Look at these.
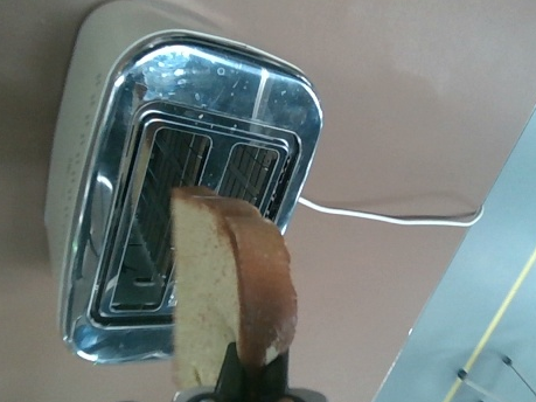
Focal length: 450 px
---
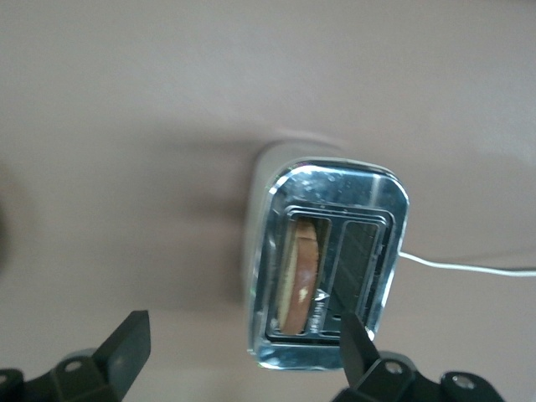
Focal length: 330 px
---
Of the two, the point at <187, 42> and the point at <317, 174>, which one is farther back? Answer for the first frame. point at <317, 174>
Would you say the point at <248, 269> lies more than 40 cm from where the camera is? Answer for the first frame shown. no
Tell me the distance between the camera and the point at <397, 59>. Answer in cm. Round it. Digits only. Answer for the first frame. 56
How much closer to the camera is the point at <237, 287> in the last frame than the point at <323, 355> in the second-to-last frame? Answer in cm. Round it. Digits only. 24
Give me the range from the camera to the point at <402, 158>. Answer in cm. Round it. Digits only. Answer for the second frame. 51
